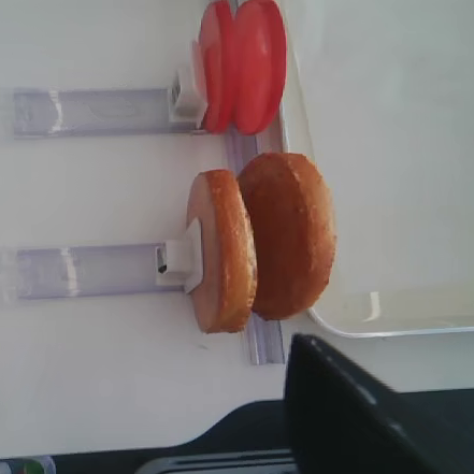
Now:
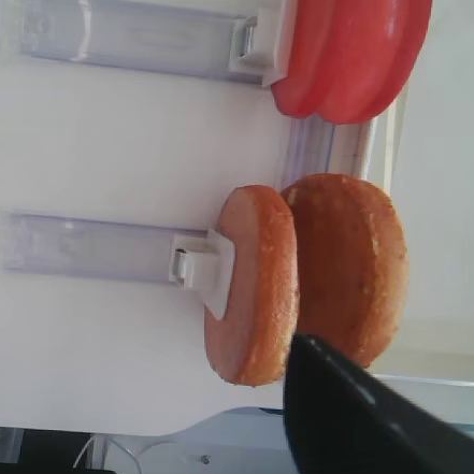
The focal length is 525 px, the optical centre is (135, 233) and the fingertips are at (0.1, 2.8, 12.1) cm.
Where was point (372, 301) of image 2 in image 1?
[307, 215]
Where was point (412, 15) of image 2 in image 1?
[274, 36]
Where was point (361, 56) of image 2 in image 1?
[253, 77]
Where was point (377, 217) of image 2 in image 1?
[294, 162]
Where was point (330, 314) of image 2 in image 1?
[284, 248]
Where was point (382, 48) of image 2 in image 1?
[263, 64]
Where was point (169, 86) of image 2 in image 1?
[128, 141]
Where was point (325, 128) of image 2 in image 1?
[251, 149]
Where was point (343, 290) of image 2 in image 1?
[286, 223]
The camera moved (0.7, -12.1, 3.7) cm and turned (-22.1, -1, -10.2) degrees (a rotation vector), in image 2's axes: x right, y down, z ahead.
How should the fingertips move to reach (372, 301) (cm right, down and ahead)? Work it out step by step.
In image 1: (307, 215)
Lens distortion: small
Without the rotation = (307, 215) rotated by (22.1, 1, 10.2) degrees = (351, 35)
Shift in y = 35 - 301 = -266 px
Pixels from centre = 35 - 233 = -198 px
Depth = (focal length * move down - pixels from centre * move ahead) / shift = (525 * (-12.1) - (-198) * 3.7) / (-266) = (-6352.5 - (-732.6)) / (-266) = -5619.9 / (-266) = 21.1 cm
Right of the camera = (x - centre x) * depth / focal length = (372 - 135) * 21.1 / 525 = 9.5 cm
Down from the camera = (y - centre y) * depth / focal length = (301 - 233) * 21.1 / 525 = 2.7 cm
From the fingertips = (right, down, depth) - fingertips = (9.5, 2.7, 21.1) - (0.1, 2.8, 12.1) = (9.4, -0.1, 9.0) cm
Is that point where the fingertips would close? no
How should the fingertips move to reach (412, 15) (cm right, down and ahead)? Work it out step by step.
In image 1: (274, 36)
Lens distortion: small
Without the rotation = (274, 36) rotated by (22.1, 1, 10.2) degrees = (384, -211)
Shift in y = -211 - 15 = -226 px
Pixels from centre = -211 - 233 = -444 px
Depth = (focal length * move down - pixels from centre * move ahead) / shift = (525 * (-12.1) - (-444) * 3.7) / (-226) = (-6352.5 - (-1642.8)) / (-226) = -4709.7 / (-226) = 20.8 cm
Right of the camera: about 10.8 cm
Down from the camera: about -8.5 cm
From the fingertips = (right, down, depth) - fingertips = (10.8, -8.5, 20.8) - (0.1, 2.8, 12.1) = (10.7, -11.3, 8.7) cm
Is that point where the fingertips would close? no
